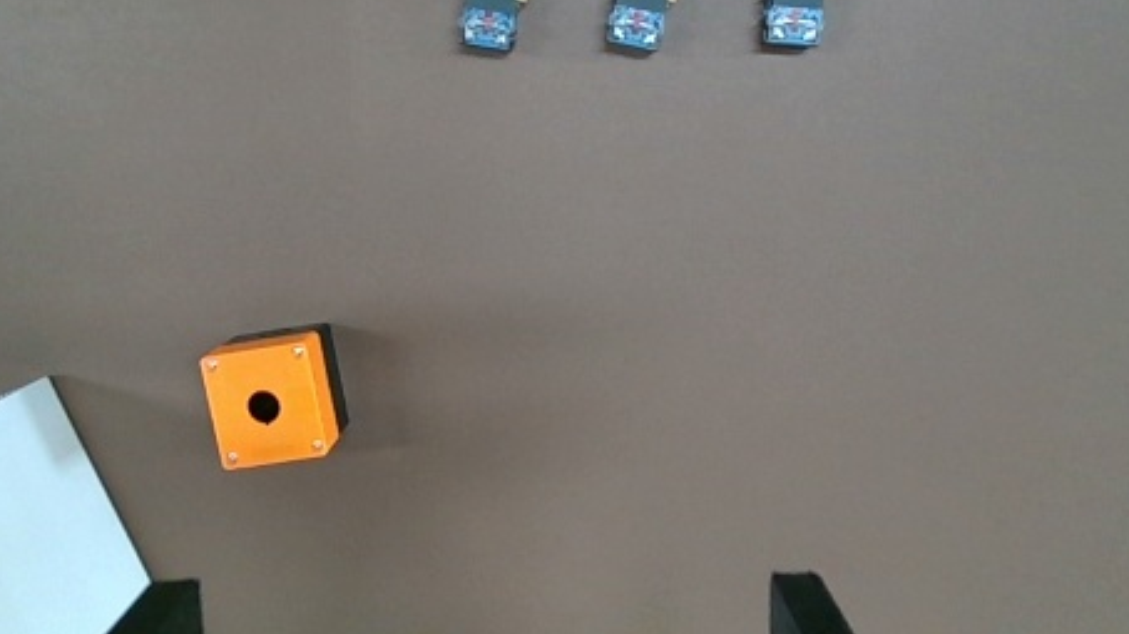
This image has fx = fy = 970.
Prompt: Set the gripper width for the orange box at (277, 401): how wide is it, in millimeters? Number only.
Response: 84

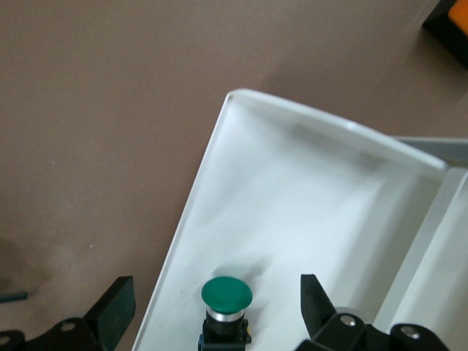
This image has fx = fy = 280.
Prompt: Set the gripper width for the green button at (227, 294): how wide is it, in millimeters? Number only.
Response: 37

